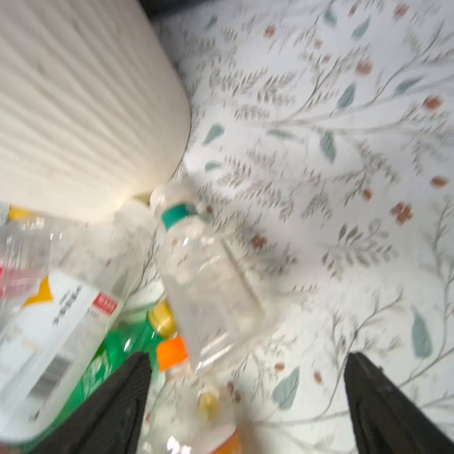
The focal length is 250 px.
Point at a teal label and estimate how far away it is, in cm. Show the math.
Location: (184, 210)
Opposite edges: (162, 222), (193, 206)
Size in the image = sqrt((193 - 162)**2 + (222 - 206)**2) = 35 px
Actual size ~ 3.0 cm
Depth = focal length * actual size / size in the image = 250 * 3.0 / 35 = 21.4 cm
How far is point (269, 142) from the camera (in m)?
0.272
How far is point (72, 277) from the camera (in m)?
0.205
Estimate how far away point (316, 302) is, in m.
0.218
